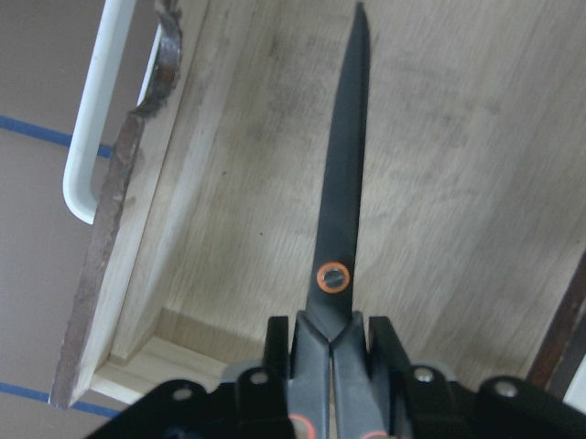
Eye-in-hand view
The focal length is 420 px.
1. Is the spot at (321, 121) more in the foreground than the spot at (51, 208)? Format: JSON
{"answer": true}
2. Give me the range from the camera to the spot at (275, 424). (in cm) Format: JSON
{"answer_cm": 8.8}
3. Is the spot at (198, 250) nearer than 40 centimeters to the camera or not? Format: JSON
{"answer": true}
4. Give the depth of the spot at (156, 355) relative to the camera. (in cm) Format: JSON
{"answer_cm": 24.2}
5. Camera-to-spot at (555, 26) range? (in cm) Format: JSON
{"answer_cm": 20.1}
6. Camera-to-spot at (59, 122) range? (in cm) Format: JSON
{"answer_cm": 33.9}
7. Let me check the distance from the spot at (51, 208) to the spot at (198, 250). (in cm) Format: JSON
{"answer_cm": 18.7}
